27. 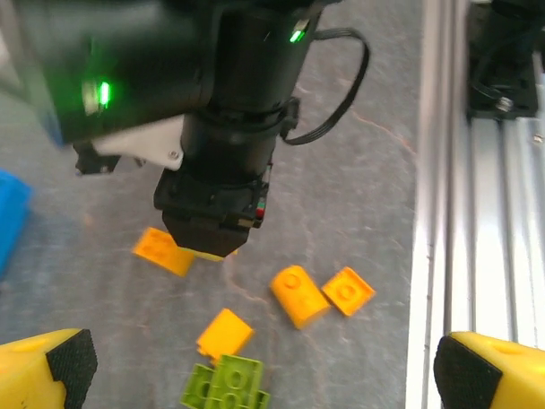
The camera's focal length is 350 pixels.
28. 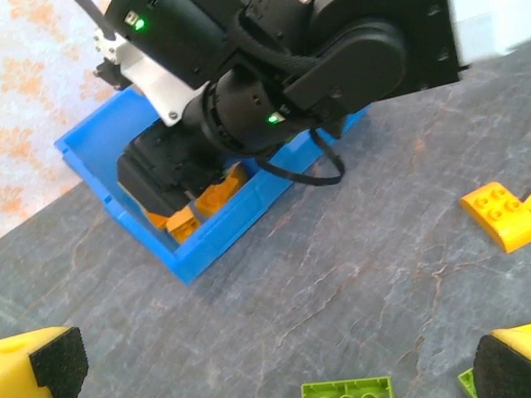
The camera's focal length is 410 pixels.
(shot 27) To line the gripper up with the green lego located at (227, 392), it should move 3cm left and 16cm down.
